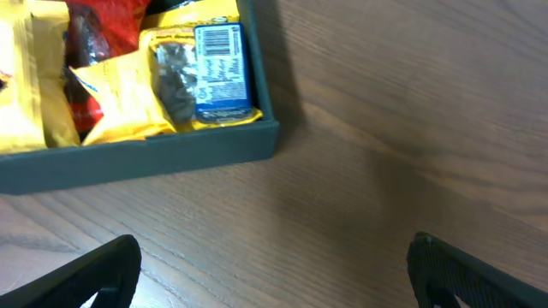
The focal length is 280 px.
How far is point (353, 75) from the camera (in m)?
0.282
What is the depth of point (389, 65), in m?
0.290
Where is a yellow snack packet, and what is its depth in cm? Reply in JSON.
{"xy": [21, 131], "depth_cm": 16.8}
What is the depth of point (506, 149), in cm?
27.1
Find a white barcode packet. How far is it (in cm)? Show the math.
Pixel: (223, 97)
Edges: (198, 74), (246, 72)
Size in the image = √((246 - 198)² + (74 - 72)²) = 48 px
Actual size ≈ 3.5 cm
Depth = focal length × actual size / size in the image = 280 × 3.5 / 48 = 20.4 cm
